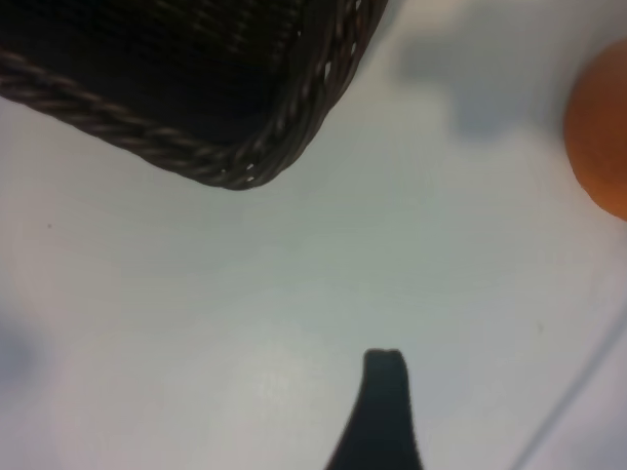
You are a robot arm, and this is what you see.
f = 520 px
[request] depth from camera for the spot at column 75, row 92
[A] 30.0 centimeters
[B] 15.7 centimeters
[reply] B
[request] Work out how far the spot at column 376, row 319 is from the camera's viewpoint.
[A] 20.8 centimeters
[B] 9.0 centimeters
[C] 13.7 centimeters
[reply] A
[request] What's the distance from my viewpoint to the spot at column 597, row 335?
[A] 11.3 centimeters
[B] 20.2 centimeters
[C] 6.3 centimeters
[reply] B
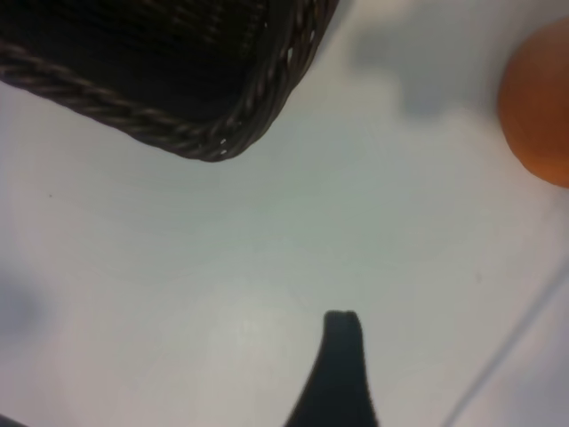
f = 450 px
[request] depth from camera for the spot at column 99, row 197
[A] 156.4 centimeters
[B] 21.6 centimeters
[C] 80.8 centimeters
[D] 41.7 centimeters
[reply] B
[request] Work out how far the spot at column 171, row 36 is from the camera's viewpoint.
[A] 10.5 centimeters
[B] 20.5 centimeters
[reply] B
[request] What's the distance from my viewpoint to the spot at column 424, row 374?
[A] 30.4 centimeters
[B] 20.5 centimeters
[reply] B
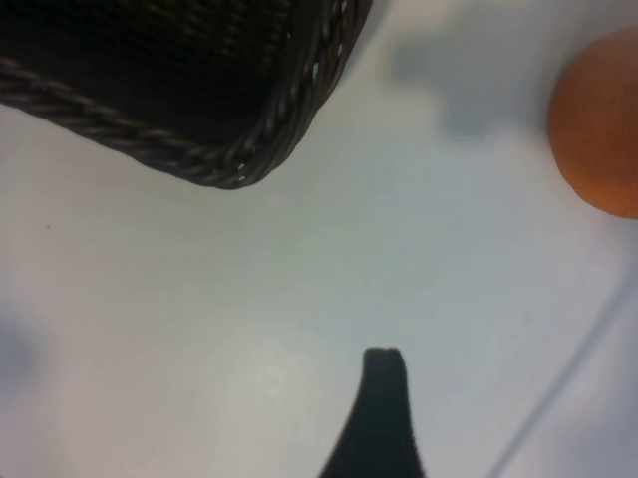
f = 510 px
[request] depth from camera for the spot at column 208, row 266
[A] 11.9 centimeters
[B] 21.2 centimeters
[reply] B
[request] Work out how far the spot at column 551, row 353 is from the camera's viewpoint.
[A] 12.4 centimeters
[B] 20.4 centimeters
[reply] B
[request] What's the distance from my viewpoint to the spot at column 531, row 347?
[A] 20.4 centimeters
[B] 31.7 centimeters
[reply] A
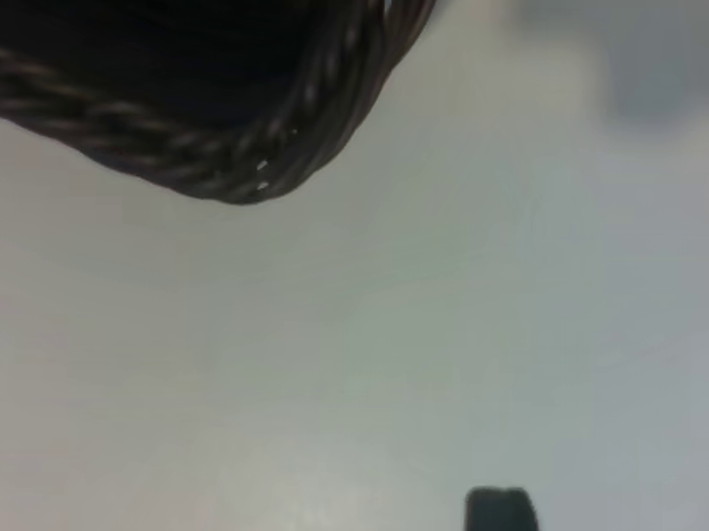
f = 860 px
[request] depth from camera for the spot at column 64, row 190
[A] 43.1 centimeters
[B] 21.8 centimeters
[reply] B
[request] Work out how far the spot at column 17, row 192 is from the camera's viewpoint.
[A] 22.0 centimeters
[B] 159.3 centimeters
[C] 82.3 centimeters
[D] 42.5 centimeters
[reply] A
[request] What's the distance from my viewpoint to the spot at column 204, row 276?
[A] 21.4 centimeters
[B] 35.3 centimeters
[reply] A
